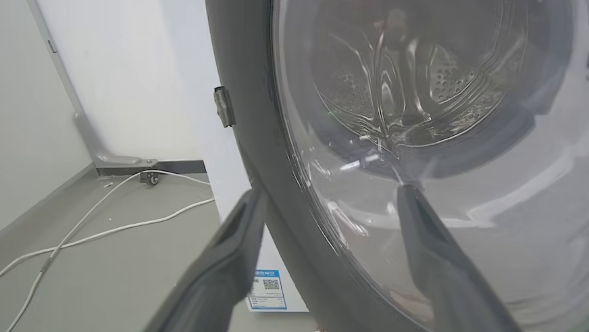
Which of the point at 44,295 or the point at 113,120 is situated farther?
the point at 113,120

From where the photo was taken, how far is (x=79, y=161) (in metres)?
1.19

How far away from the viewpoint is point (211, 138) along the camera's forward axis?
46.4cm

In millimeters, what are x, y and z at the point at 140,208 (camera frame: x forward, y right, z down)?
(1097, -471, 132)

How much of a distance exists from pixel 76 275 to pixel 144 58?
2.020 ft

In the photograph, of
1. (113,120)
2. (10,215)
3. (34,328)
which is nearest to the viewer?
(34,328)

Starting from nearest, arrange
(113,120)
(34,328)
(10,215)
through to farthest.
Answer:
(34,328)
(10,215)
(113,120)

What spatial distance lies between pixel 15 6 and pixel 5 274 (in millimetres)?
704

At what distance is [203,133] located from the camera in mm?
463

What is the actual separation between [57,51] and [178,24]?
91.8 centimetres

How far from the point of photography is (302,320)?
646 mm

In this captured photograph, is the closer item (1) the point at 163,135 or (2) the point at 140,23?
(2) the point at 140,23

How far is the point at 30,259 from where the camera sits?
96.1 cm

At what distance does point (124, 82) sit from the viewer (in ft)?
3.61

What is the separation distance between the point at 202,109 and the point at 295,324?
0.44 m

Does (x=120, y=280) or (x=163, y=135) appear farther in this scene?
(x=163, y=135)

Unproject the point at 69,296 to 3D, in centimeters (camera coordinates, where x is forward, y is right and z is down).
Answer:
(82.4, -51.4, 30.1)

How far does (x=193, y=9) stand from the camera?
1.247 ft

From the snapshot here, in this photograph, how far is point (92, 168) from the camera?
1.25 m

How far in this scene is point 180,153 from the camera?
3.974 ft

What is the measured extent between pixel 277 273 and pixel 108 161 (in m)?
0.91

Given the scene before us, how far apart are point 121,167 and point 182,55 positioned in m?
0.96

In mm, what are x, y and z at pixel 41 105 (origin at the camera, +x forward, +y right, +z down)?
(1060, -729, -176)
